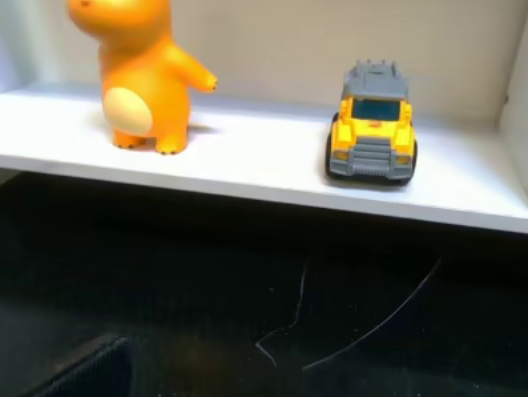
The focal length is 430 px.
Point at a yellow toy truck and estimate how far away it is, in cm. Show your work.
Position in the image: (373, 148)
Edges: (334, 117), (411, 125)
Apparent size = sqrt((411 - 334)**2 + (125 - 117)**2) = 77 px
Real size ~ 5.3 cm
Depth = focal length * real size / apparent size = 430 * 5.3 / 77 = 29.6 cm
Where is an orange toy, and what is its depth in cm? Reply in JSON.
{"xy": [148, 69], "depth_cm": 30.8}
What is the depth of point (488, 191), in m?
0.31
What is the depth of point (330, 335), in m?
0.31
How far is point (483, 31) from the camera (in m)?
0.40
